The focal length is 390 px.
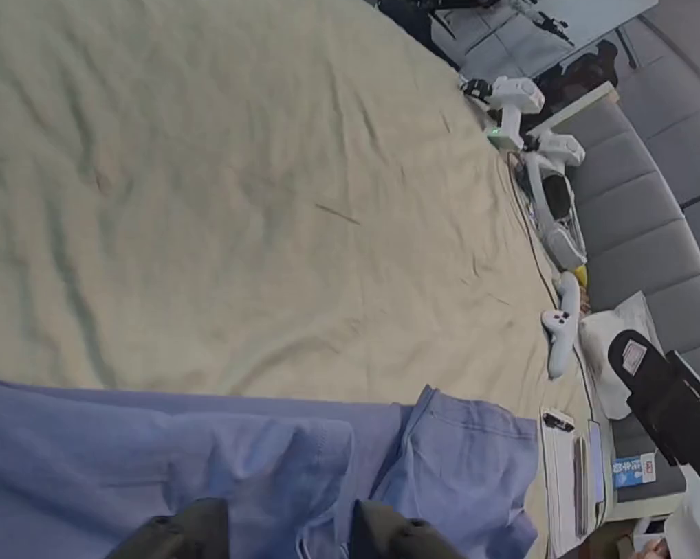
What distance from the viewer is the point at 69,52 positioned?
21.3 centimetres

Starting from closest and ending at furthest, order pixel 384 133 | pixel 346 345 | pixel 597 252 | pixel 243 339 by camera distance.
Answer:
pixel 243 339, pixel 346 345, pixel 384 133, pixel 597 252

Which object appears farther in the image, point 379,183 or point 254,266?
point 379,183

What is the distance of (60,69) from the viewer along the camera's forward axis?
0.203m

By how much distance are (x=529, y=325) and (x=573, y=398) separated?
0.195 metres

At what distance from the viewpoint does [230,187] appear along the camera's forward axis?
262mm

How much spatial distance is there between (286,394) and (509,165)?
863mm

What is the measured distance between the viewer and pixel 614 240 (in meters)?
0.913

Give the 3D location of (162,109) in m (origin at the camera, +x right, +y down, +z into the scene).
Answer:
(-0.131, -0.131, 0.250)

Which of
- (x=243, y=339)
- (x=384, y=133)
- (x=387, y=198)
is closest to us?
(x=243, y=339)

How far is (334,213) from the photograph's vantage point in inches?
12.99

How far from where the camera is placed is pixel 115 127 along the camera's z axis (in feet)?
0.712

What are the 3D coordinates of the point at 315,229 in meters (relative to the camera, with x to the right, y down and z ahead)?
(-0.026, -0.039, 0.304)

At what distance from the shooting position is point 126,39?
0.256 meters

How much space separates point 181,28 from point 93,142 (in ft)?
0.626

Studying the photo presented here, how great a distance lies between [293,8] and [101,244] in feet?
1.648

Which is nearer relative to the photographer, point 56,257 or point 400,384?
point 56,257

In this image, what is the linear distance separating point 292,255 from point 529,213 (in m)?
0.718

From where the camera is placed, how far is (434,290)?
1.290 feet

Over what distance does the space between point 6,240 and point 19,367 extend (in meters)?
0.068

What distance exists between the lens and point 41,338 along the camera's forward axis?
141 millimetres

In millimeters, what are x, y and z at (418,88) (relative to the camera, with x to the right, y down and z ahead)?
(133, -357, 674)
